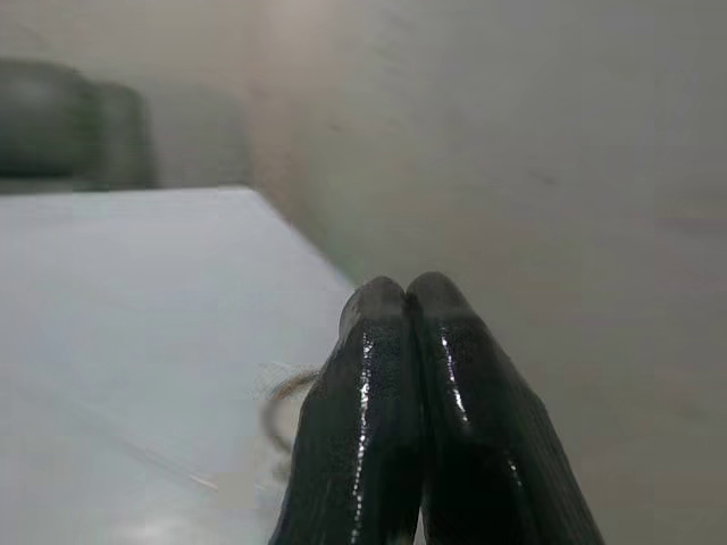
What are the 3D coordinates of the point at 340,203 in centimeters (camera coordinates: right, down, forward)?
(-5.1, -13.3, 97.5)

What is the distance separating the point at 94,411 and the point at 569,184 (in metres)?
0.481

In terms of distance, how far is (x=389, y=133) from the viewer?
82.2 centimetres

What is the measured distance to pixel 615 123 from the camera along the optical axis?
45.3 cm

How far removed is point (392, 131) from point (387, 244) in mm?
201

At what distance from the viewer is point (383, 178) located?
33.05 inches

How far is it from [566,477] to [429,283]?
0.135 ft

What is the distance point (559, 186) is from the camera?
0.512 m

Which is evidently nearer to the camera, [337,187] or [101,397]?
[101,397]

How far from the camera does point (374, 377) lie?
6.3 centimetres

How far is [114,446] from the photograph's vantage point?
268 mm

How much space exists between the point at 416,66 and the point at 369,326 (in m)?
0.775

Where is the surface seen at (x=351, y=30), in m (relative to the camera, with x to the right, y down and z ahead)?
(-0.025, -0.463, 0.898)

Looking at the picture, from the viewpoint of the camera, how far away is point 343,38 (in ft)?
3.031

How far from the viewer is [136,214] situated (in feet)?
2.765

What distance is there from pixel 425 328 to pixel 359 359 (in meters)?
0.013

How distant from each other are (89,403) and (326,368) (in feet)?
0.953

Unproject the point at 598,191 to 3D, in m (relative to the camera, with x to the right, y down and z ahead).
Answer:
(0.240, -0.078, 0.472)

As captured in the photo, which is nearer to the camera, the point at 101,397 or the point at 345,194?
the point at 101,397

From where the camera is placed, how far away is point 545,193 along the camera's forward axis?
52.7cm
